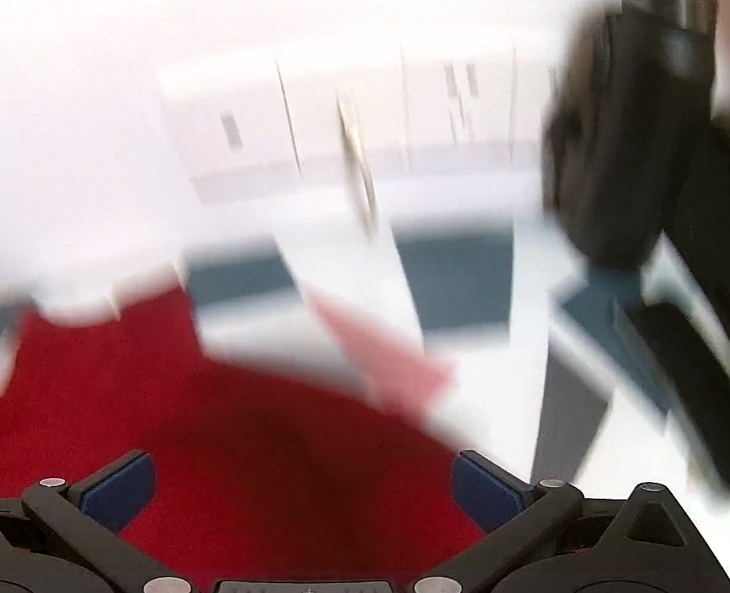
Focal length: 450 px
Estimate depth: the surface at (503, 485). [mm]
93 mm.
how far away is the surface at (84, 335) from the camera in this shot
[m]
0.303 m.
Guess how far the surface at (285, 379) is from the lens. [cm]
26.8 cm.
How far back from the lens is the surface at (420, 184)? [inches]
14.5 in.
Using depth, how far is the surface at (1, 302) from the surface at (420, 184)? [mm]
417 mm.
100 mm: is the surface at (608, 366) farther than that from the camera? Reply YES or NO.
YES.
